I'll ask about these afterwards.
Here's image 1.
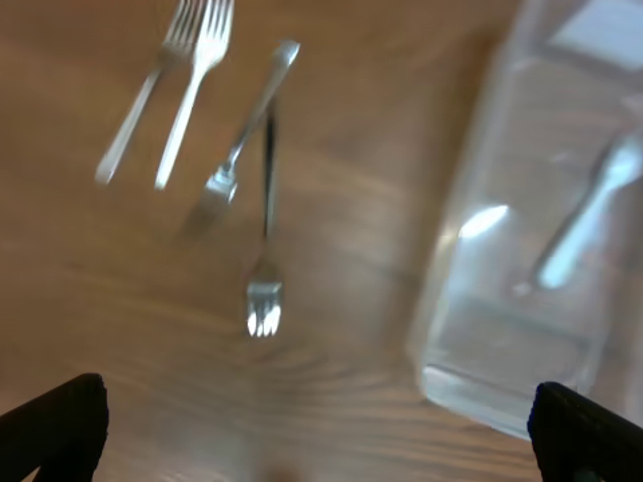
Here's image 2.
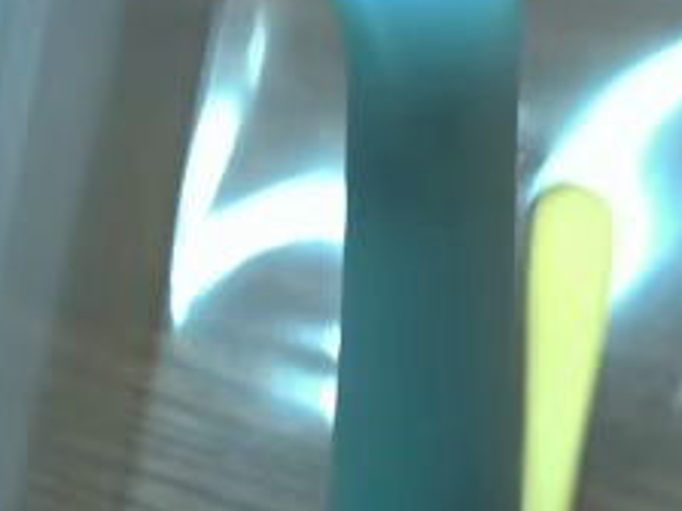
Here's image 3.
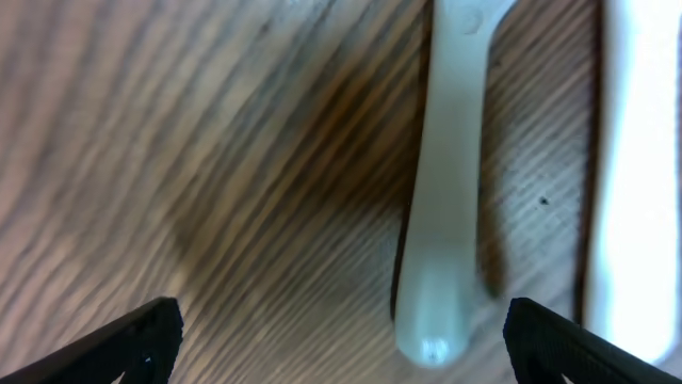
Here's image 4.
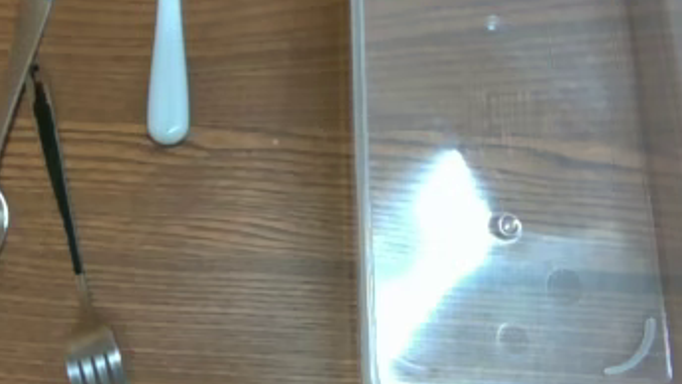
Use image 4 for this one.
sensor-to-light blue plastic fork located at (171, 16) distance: 360 mm
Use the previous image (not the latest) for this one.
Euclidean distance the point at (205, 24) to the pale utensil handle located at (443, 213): 76 mm
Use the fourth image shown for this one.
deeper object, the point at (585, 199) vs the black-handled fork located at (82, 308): the point at (585, 199)
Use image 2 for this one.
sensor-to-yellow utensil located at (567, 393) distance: 248 mm
